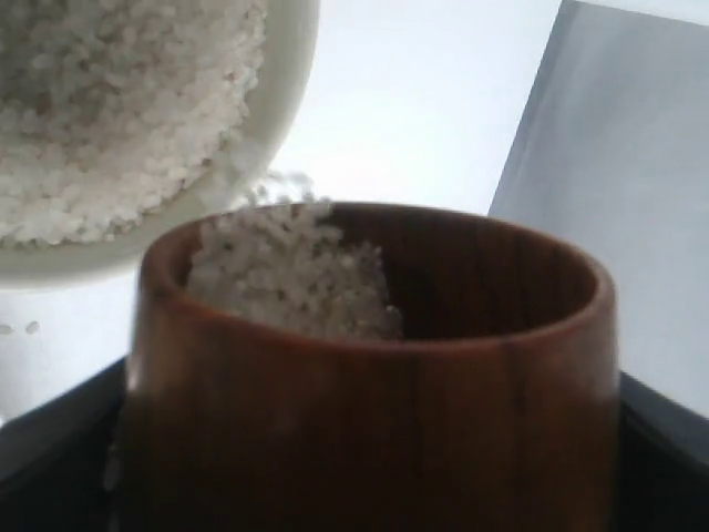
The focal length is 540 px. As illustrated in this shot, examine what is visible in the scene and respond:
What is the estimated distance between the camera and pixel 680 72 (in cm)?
36.8

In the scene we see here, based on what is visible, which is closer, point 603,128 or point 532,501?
point 532,501

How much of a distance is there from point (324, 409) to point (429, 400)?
0.039 ft

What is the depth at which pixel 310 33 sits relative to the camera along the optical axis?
15.8 centimetres

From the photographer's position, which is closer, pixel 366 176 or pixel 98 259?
pixel 98 259

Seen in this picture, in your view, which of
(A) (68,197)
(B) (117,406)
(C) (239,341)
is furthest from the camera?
(A) (68,197)

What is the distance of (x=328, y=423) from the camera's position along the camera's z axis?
0.200 ft

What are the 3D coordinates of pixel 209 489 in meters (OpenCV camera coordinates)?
(-0.017, 0.030, 0.066)

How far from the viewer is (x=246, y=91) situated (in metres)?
0.15

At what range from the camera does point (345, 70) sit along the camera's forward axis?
0.797 ft

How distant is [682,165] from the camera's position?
1.233 feet

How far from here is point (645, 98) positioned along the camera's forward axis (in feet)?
1.27

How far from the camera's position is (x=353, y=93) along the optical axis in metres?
0.25

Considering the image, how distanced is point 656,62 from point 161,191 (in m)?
0.36

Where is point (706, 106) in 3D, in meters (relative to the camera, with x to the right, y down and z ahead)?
(0.232, -0.090, 0.362)

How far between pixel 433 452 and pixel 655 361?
400 mm

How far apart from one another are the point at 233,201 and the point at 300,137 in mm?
91
